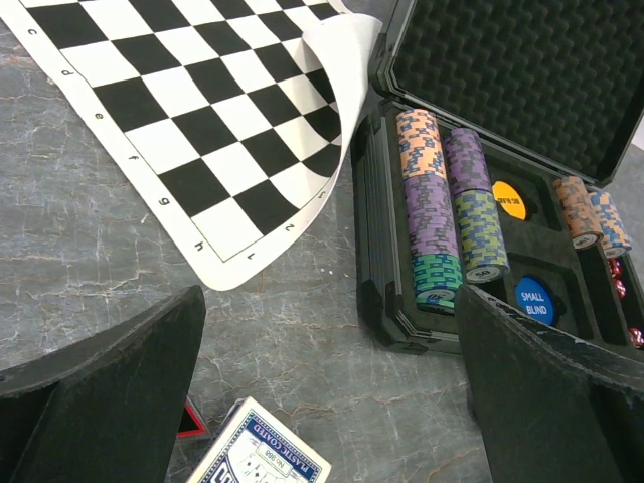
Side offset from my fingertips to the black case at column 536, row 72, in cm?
21.6 cm to the right, roughly.

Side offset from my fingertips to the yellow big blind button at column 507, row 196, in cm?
17.8 cm to the right, roughly.

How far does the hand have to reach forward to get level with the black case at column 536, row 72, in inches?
I'd say 13.5 in.

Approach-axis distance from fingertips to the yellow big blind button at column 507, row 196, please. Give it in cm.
23.2 cm forward.

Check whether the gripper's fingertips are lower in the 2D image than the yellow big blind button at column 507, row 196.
Yes.

